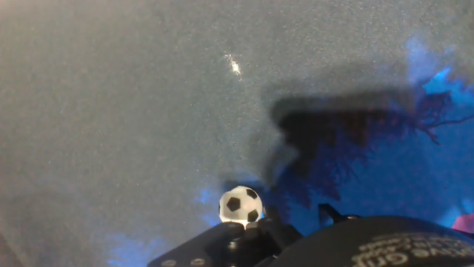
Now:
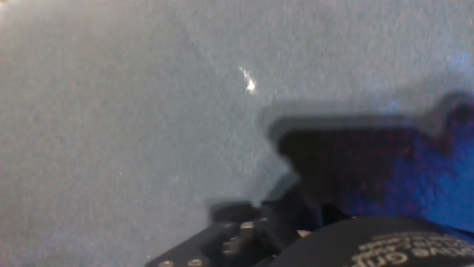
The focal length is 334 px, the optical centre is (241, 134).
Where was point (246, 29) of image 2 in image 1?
[215, 22]
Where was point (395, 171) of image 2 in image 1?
[322, 152]
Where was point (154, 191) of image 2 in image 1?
[127, 148]
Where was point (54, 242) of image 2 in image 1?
[42, 181]
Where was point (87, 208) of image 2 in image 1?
[71, 156]
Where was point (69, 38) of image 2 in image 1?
[66, 13]
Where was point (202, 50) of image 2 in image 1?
[177, 36]
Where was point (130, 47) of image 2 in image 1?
[117, 26]
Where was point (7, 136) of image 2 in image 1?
[8, 89]
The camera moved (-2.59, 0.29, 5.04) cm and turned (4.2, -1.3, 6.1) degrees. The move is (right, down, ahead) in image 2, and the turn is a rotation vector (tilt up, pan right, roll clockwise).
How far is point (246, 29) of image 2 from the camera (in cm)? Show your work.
Same point in image 1: (215, 22)
Lens distortion: small
Without the rotation = (215, 22) rotated by (-4.2, 1.3, -6.1) degrees = (213, 52)
Parallax in x = 213 - 246 = -33 px
Pixels from centre = 213 - 241 = -28 px
Depth = (focal length * move right - pixels from centre * move ahead) / parallax = (334 * (-2.59) - (-28) * 5.04) / (-33) = (-865.06 - (-141.12)) / (-33) = -723.94 / (-33) = 21.9 cm
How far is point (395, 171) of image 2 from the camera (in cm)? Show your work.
Same point in image 1: (322, 152)
Lens distortion: small
Without the rotation = (322, 152) rotated by (-4.2, 1.3, -6.1) degrees = (333, 168)
Parallax in x = 333 - 395 = -62 px
Pixels from centre = 333 - 241 = 92 px
Depth = (focal length * move right - pixels from centre * move ahead) / parallax = (334 * (-2.59) - 92 * 5.04) / (-62) = (-865.06 - 463.68) / (-62) = -1328.74 / (-62) = 21.4 cm
